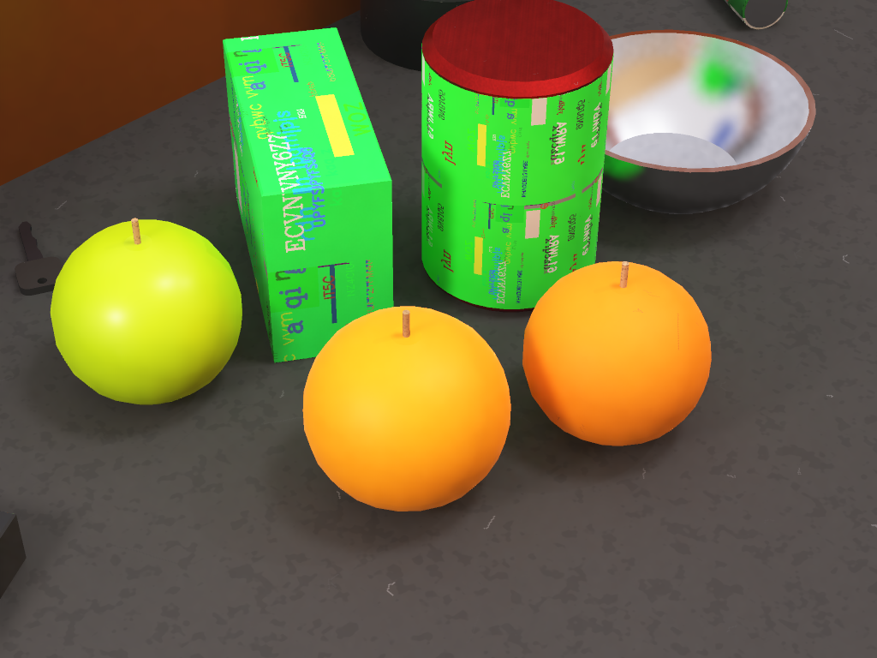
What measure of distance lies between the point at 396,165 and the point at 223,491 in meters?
0.218

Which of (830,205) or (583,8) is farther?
(583,8)

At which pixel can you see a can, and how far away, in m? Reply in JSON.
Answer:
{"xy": [512, 148], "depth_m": 0.610}

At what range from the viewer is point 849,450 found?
0.606m

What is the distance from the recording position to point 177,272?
586 mm

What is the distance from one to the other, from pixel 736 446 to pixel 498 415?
0.349ft

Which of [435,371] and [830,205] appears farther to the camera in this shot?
[830,205]

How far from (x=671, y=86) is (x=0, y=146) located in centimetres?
31.1

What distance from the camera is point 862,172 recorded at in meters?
0.747

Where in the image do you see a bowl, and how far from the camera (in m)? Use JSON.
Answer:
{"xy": [699, 120], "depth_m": 0.761}

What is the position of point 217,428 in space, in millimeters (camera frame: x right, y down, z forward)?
(-84, 38, 612)

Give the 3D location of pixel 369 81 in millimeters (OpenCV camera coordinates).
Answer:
(-34, -123, 805)

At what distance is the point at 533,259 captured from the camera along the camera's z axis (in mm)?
645

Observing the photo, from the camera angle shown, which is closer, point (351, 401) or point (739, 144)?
point (351, 401)

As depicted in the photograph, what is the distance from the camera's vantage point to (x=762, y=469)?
0.597 metres

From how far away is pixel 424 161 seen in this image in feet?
2.122

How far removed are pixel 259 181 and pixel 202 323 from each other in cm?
5.7

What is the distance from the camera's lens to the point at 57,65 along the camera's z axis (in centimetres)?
72.6

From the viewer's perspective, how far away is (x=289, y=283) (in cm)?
61.6
